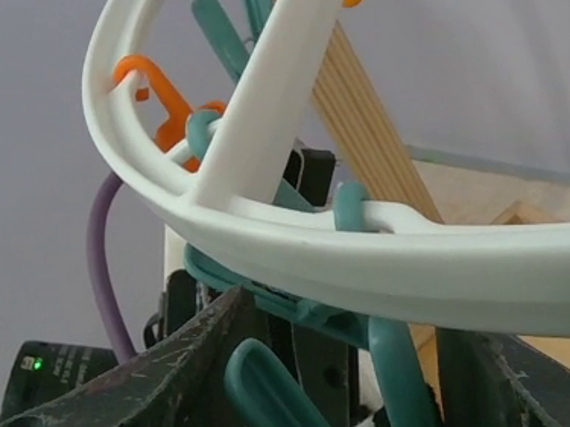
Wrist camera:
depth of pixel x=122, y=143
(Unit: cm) 16.8 centimeters
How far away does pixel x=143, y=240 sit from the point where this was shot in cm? 85.6 centimeters
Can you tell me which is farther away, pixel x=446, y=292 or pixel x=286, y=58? pixel x=286, y=58
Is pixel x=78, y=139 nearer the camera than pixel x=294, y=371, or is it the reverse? pixel x=294, y=371
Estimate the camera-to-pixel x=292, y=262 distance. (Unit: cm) 11.1 centimeters
